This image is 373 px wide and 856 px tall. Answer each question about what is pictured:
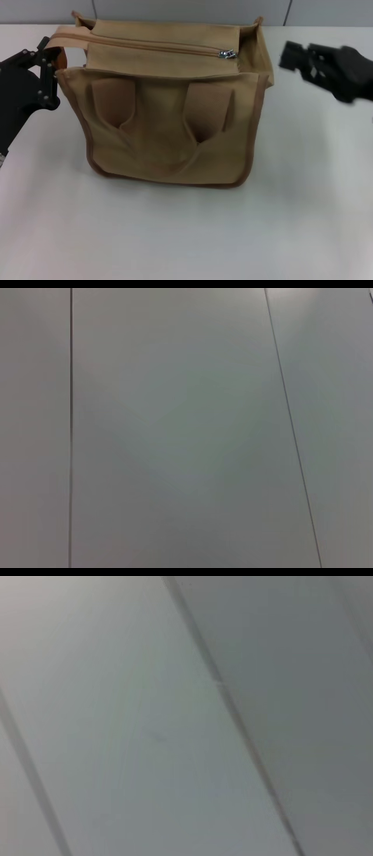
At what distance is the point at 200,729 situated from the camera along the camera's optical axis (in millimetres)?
930

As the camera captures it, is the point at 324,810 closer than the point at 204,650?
Yes

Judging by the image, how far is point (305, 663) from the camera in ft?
2.742

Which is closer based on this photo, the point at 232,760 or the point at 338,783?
the point at 338,783

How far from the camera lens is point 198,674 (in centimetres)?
95.3

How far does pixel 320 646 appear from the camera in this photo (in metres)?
0.816

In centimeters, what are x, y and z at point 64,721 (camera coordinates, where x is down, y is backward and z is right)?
(1.1, -87.7, -22.4)

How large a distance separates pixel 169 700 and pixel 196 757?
0.403 feet

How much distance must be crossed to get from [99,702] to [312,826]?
0.459 metres

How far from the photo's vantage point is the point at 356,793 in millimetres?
799

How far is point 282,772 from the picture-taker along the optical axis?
35.29 inches

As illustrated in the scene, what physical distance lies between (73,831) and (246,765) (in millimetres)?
349

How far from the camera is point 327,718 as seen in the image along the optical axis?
818 mm

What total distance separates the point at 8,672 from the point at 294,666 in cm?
51.7

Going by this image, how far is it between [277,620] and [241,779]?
0.309 meters

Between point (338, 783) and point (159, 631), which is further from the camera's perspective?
point (159, 631)

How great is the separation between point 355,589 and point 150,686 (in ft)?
1.325

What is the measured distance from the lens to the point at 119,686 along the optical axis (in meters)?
0.912

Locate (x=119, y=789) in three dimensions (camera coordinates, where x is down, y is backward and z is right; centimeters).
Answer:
(13.7, -87.4, -12.3)

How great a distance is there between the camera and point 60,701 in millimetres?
882

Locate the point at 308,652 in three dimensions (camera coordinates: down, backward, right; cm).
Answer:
(-11.0, -83.1, 21.4)
